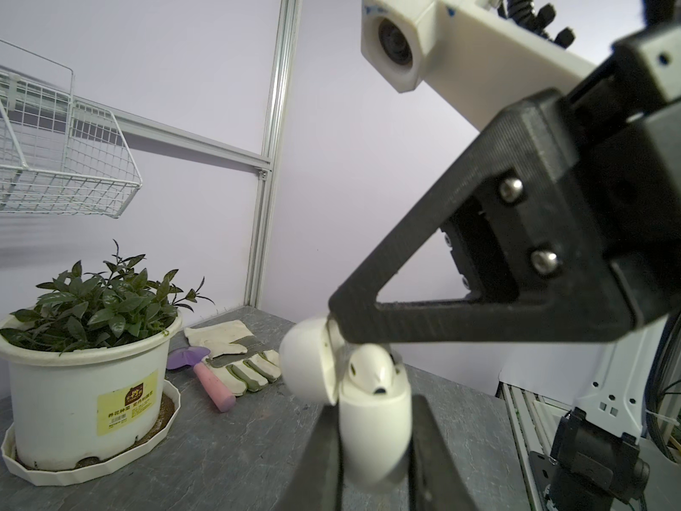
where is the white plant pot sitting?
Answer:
the white plant pot is sitting in a white saucer on the grey table.
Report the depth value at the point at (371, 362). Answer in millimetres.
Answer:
80
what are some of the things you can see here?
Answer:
potted plant, gloves, small trowel, wire basket, earbud case, robot arm
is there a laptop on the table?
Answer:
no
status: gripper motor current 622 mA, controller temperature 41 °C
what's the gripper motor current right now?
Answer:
the gripper motor current is 622 mA.
